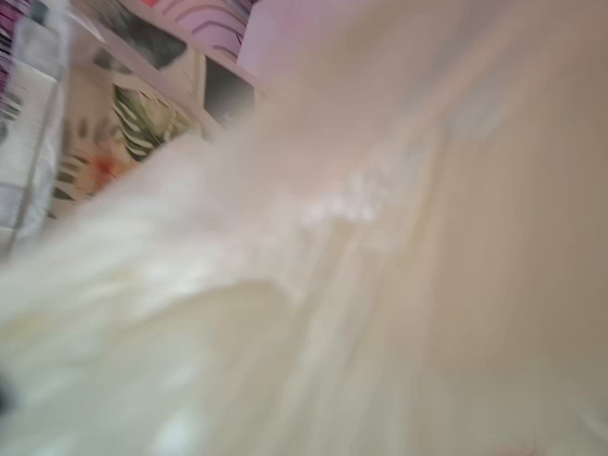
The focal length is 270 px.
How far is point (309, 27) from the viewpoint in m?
0.389

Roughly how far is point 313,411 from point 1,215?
1.184ft

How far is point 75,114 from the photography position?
0.162 metres

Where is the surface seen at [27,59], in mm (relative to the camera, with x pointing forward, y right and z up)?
(259, -269, 154)

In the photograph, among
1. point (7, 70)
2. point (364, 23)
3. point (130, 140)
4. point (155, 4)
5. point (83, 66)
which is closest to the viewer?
point (83, 66)

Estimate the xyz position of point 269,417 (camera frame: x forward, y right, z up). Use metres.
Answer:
(0.167, -0.022, -0.111)

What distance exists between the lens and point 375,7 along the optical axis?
0.997 feet

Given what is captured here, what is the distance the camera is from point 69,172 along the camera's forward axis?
15.7 centimetres

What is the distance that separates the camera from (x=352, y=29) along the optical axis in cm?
32.5

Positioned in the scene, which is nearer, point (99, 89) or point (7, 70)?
point (99, 89)

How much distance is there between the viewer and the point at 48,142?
280 millimetres

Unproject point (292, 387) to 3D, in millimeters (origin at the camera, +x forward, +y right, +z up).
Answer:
(173, -8, -96)

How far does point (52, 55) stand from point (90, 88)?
17.0cm

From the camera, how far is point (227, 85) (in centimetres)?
27.3

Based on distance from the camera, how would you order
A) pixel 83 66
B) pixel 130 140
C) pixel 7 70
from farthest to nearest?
pixel 7 70 → pixel 130 140 → pixel 83 66

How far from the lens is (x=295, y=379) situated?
17.4 centimetres

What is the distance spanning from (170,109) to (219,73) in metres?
0.069

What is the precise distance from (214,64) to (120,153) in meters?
0.130

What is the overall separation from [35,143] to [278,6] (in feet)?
1.355

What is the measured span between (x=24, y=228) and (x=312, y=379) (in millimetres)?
346

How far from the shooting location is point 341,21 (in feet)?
1.126

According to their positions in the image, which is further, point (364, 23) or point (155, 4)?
point (155, 4)

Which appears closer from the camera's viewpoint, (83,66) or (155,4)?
(83,66)
